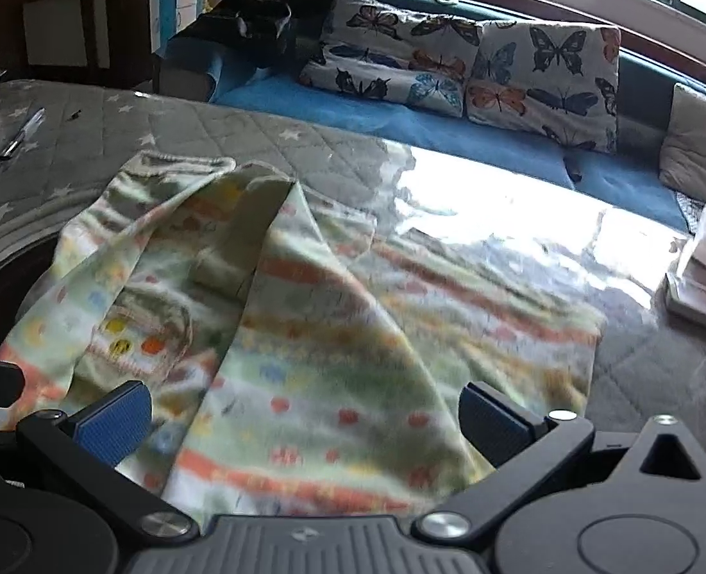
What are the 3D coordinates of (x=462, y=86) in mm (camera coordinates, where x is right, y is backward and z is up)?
(409, -1596, 722)

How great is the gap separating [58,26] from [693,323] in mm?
3135

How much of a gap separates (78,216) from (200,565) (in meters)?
0.330

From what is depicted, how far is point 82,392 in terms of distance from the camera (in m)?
0.214

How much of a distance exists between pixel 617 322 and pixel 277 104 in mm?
1298

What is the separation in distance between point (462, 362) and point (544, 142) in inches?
58.16

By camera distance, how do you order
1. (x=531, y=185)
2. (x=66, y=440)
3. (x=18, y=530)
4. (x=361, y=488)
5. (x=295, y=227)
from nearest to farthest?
(x=18, y=530), (x=66, y=440), (x=361, y=488), (x=295, y=227), (x=531, y=185)

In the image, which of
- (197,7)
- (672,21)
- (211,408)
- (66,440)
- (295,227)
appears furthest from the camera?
(197,7)

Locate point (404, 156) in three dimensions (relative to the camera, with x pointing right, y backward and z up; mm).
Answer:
(54, -477, 133)

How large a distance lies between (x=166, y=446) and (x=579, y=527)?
191 mm

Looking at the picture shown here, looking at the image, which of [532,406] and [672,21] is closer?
[532,406]

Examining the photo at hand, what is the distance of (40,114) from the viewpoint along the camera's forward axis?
47.6cm

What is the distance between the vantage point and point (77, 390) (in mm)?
214

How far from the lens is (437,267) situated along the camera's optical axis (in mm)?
326

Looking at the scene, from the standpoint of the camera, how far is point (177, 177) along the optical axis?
35.6 cm

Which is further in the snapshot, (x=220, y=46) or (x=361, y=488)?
(x=220, y=46)

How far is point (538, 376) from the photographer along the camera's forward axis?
258mm

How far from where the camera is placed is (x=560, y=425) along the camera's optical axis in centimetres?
8.5

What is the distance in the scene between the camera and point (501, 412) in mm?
111

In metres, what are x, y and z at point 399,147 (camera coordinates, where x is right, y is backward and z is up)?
(0.052, -0.495, 0.149)

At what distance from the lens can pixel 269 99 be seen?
1.417 m

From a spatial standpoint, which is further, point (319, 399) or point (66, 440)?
point (319, 399)

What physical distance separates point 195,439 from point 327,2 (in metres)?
1.847
